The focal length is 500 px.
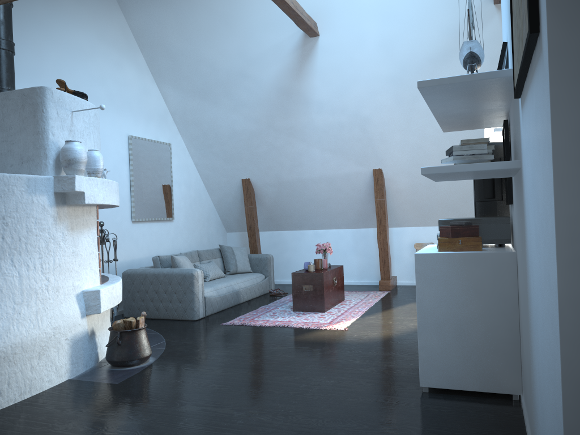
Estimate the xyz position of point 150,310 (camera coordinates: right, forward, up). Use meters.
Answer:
(-1.72, 6.20, -1.14)

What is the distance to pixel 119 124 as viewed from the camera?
6.77 meters

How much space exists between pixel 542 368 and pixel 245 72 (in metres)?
6.09

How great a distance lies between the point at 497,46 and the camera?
5.96m

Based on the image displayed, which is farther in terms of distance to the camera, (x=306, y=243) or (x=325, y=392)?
(x=306, y=243)

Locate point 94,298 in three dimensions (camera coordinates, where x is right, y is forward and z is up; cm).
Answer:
(-164, 420, -68)

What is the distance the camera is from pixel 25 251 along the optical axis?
3711 millimetres

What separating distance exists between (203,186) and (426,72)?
4205mm

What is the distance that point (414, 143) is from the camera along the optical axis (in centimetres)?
712

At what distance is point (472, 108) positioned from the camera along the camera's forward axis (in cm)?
314

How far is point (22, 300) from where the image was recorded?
361 cm

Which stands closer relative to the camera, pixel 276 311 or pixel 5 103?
pixel 5 103

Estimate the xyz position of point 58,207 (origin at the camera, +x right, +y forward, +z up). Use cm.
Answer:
(-184, 399, 8)

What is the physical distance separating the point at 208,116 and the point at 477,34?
3944mm

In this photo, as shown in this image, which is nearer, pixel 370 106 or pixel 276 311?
pixel 276 311

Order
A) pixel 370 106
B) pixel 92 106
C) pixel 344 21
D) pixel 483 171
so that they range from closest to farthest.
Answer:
pixel 483 171 < pixel 92 106 < pixel 344 21 < pixel 370 106

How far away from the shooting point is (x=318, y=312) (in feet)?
20.4

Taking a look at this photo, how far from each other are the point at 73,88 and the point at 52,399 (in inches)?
154

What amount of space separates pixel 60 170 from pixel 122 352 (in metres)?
1.57

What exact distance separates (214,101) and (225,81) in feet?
1.35

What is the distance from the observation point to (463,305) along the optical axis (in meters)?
3.21

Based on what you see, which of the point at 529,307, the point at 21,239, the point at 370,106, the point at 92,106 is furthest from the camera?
the point at 370,106

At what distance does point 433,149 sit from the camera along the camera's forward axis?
7114 mm
